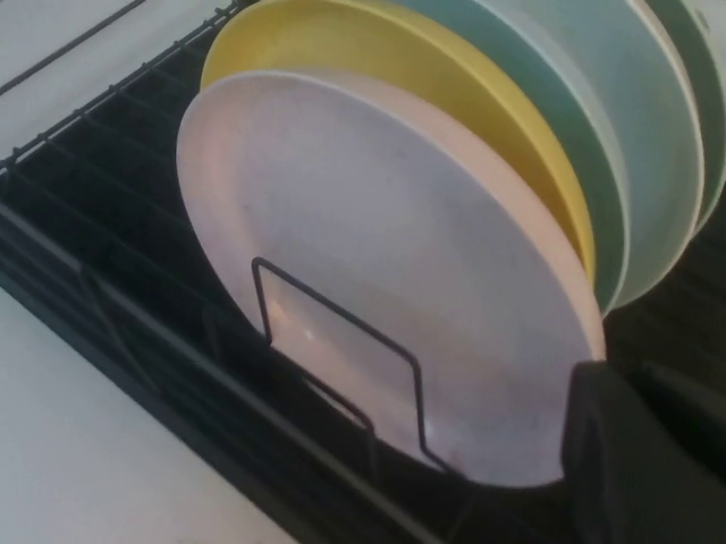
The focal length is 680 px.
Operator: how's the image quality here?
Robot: It's a bit dim and soft, with deep shadows around the lower part.
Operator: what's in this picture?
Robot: Several pastel-coloured plates standing on edge in a black wire rack on a light surface, with a dark object at the lower right.
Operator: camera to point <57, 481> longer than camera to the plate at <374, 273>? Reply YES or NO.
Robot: YES.
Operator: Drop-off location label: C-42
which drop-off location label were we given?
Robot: The drop-off location label is C-42.
